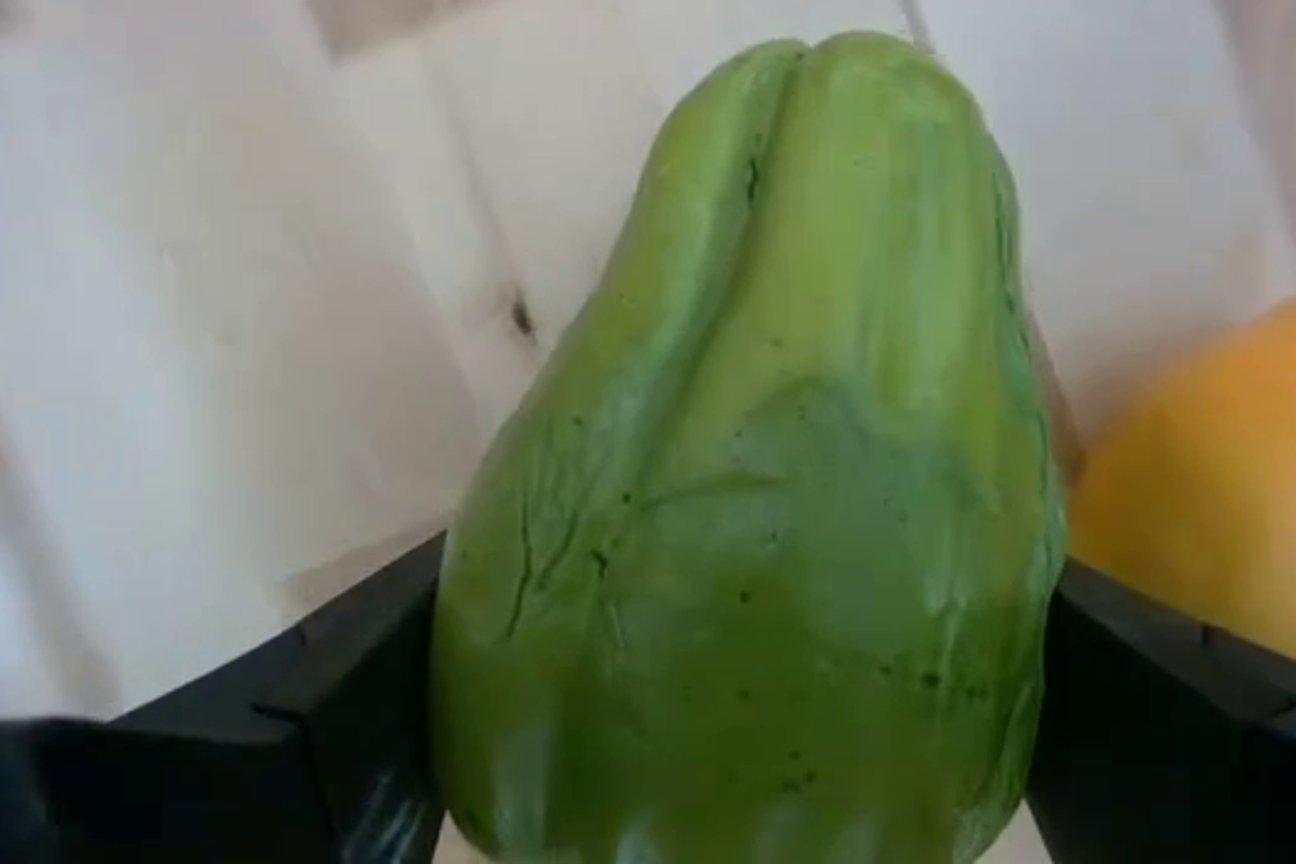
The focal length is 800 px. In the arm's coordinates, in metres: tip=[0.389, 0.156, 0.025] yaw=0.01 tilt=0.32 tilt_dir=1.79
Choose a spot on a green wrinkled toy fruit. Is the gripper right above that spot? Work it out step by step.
Green wrinkled toy fruit: at (754, 556)
Spot straight below the gripper: (723, 560)
Gap right in the picture ≈ 0.001 m
Gap up in the picture ≈ 0.009 m
Picture right, in the arm's axes = (cos(yaw), sin(yaw)) = (cos(0.01), sin(0.01)) = (1.000, 0.010)
Picture up, in the arm's axes = (-sin(yaw), cos(yaw)) = (-0.010, 1.000)
Move = gap right * picture right + gap up * picture up = 0.001 * (1.000, 0.010) + 0.009 * (-0.010, 1.000) = (0.001, 0.009) m
New position = tip + move = (0.389, 0.156) + (0.001, 0.009) = (0.390, 0.165) m
Distance to move = sqrt(0.001^2 + 0.009^2) = 0.009 m
Lined up (within 0.02 m)? 0.009 < 0.02, so yes
